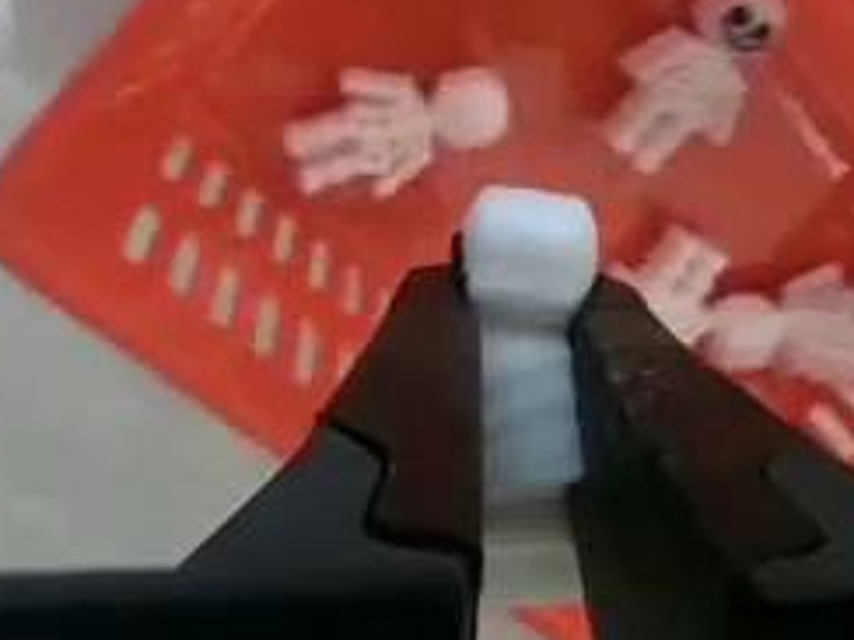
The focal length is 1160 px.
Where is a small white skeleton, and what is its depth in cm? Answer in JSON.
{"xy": [369, 141], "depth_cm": 18.1}
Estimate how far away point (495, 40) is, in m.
0.187
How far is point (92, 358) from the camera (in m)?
0.200
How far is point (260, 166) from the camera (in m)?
0.187
